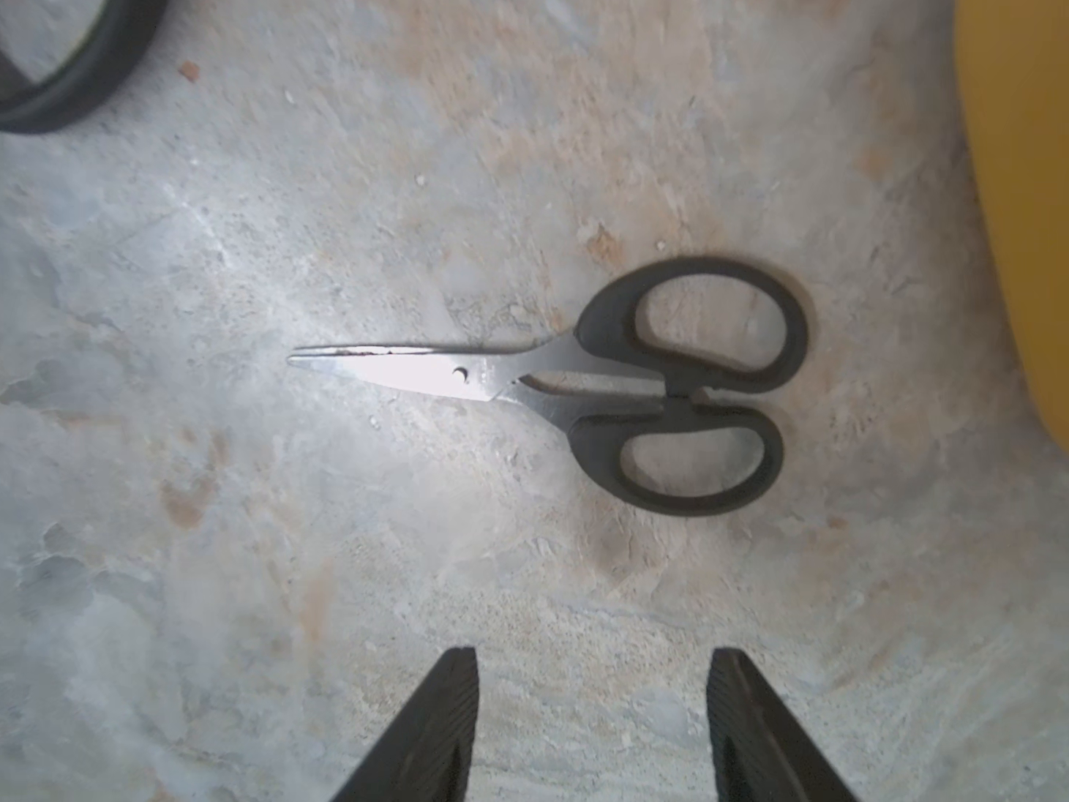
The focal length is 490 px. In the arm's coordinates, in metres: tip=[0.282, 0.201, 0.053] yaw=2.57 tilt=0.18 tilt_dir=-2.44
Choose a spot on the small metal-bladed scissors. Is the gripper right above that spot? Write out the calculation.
Small metal-bladed scissors: pixel (600, 349)
Going straight down, the gripper lands at: (589, 532)
Error right in the image ~ 0.003 m
Error up in the image ~ 0.049 m
Image right, in the arm's axes = (cos(yaw), sin(yaw)) = (cos(2.57), sin(2.57)) = (-0.841, 0.541)
Image up, in the arm's axes = (-sin(yaw), cos(yaw)) = (-0.541, -0.841)
Move = error right * image right + error up * image up = 0.003 * (-0.841, 0.541) + 0.049 * (-0.541, -0.841) = (-0.029, -0.040) m
Target = tip + move = (0.282, 0.201) + (-0.029, -0.040) = (0.253, 0.161) m
Length of the move = sqrt((-0.029)**2 + (-0.040)**2) = 0.049 m
Lined up (within 0.02 m)? 0.049 >= 0.02, so no
